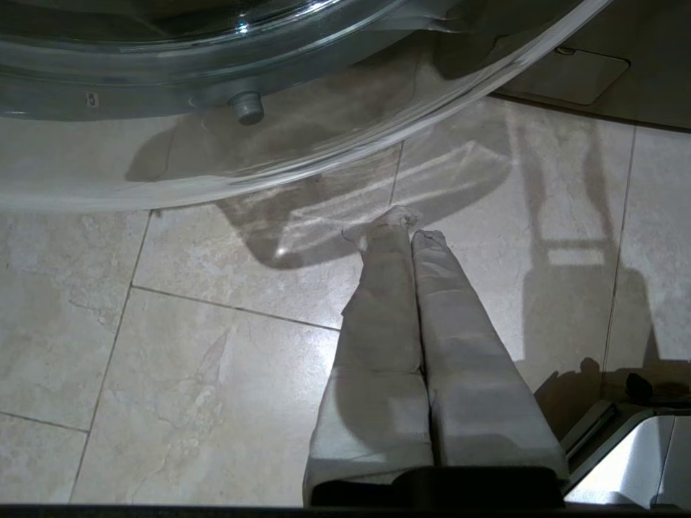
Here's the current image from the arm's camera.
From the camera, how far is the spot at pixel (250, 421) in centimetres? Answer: 63.1
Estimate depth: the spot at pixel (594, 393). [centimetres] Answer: 62.0
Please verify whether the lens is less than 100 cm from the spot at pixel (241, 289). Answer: yes
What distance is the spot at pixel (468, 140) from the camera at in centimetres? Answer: 68.5
